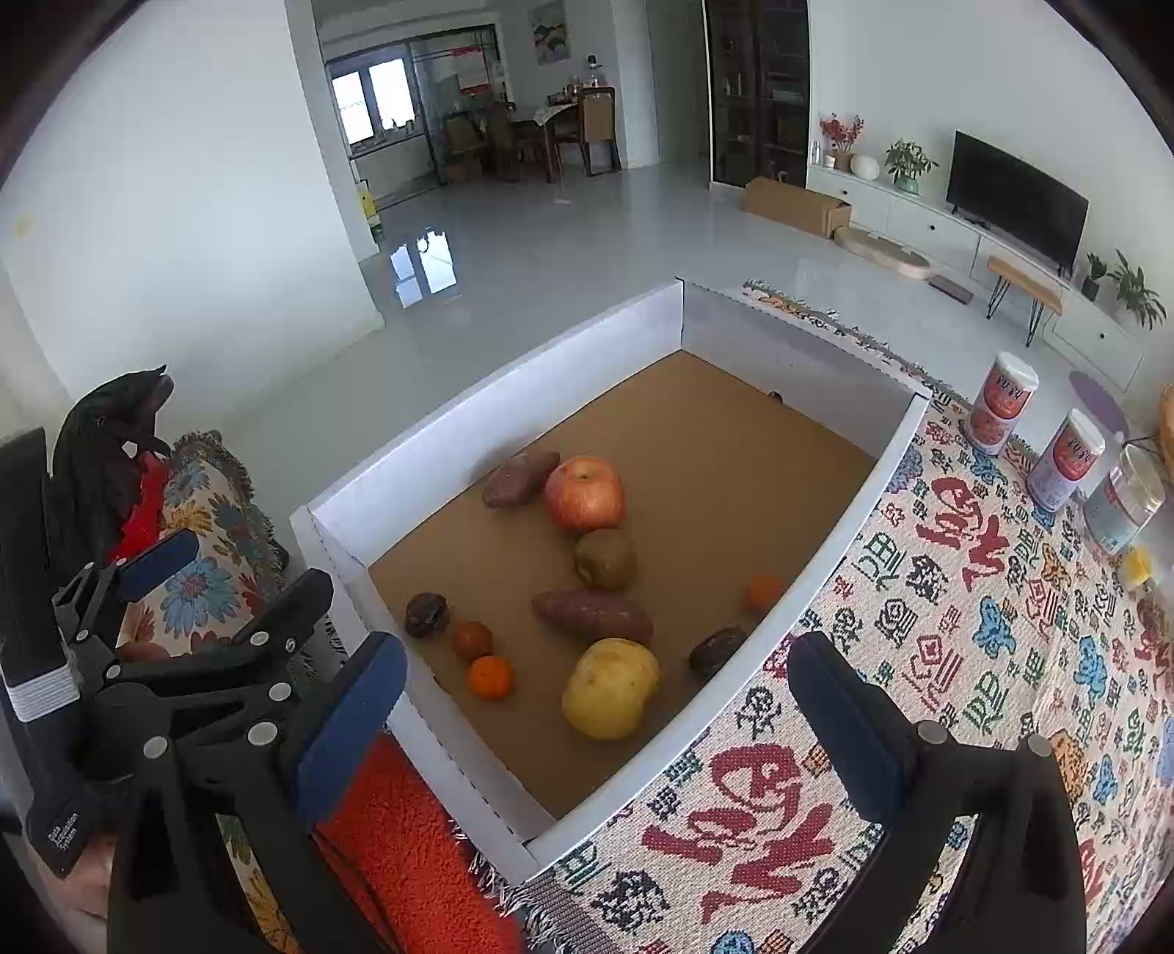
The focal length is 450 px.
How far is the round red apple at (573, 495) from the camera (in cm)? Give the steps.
Real size ≈ 6.2 cm
Edge pixels: (544, 501), (622, 487)
Apparent size = √((622 - 544)² + (501 - 487)²) = 79 px
Distance = focal length × real size / apparent size = 450 × 6.2 / 79 = 35.3 cm
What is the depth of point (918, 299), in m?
1.640
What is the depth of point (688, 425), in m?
0.441
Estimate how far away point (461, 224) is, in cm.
274.7
